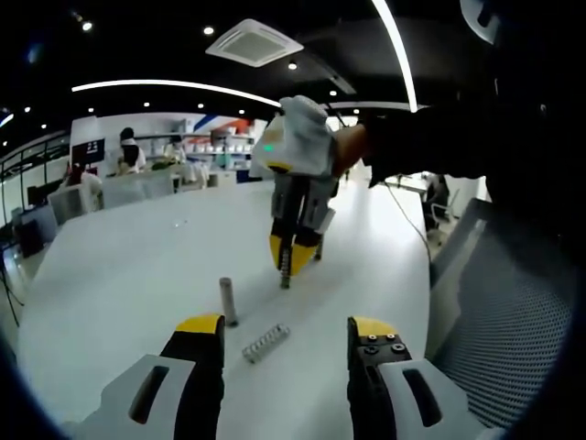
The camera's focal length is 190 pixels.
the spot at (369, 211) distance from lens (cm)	72.5
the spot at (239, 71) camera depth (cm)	274.8
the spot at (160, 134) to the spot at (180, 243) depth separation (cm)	295.2
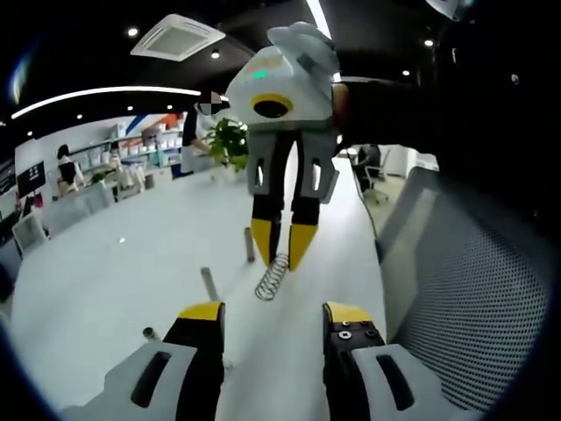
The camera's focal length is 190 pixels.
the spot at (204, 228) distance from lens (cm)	41.8
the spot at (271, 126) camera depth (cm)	14.9
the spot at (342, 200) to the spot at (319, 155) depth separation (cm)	41.9
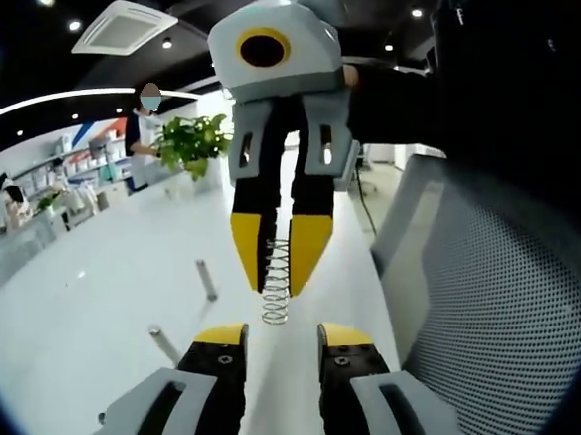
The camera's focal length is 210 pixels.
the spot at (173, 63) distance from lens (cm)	271.9
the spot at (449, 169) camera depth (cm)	19.2
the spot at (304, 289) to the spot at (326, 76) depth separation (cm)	14.4
